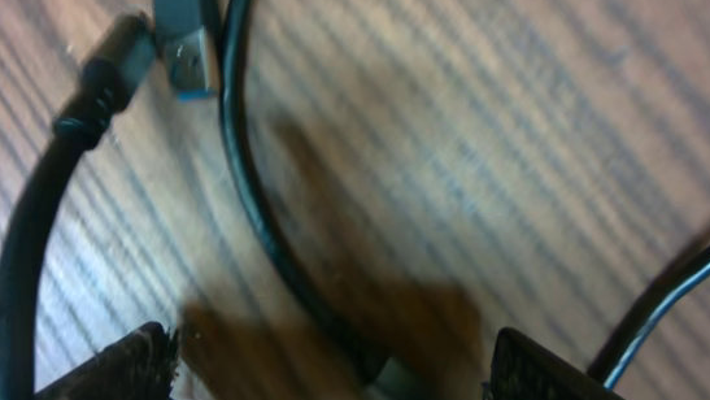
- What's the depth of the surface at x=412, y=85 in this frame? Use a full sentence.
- Looking through the camera, the surface at x=412, y=85 is about 10.4 centimetres away.
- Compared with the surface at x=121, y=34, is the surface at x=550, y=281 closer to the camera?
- no
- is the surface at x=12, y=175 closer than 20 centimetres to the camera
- yes
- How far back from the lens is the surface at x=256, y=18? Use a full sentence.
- From where the picture was taken, the surface at x=256, y=18 is about 10.1 centimetres away.
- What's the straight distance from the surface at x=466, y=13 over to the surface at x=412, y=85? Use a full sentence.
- The 3D distance between the surface at x=466, y=13 and the surface at x=412, y=85 comes to 2.2 centimetres.
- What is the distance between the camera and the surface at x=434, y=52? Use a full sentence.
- The range from the camera to the surface at x=434, y=52 is 10.4 centimetres.
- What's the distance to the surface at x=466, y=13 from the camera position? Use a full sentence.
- The range from the camera to the surface at x=466, y=13 is 10.4 centimetres.
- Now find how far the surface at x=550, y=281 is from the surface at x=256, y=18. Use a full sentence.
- Measured in 3D, the distance from the surface at x=256, y=18 to the surface at x=550, y=281 is 9.9 centimetres.
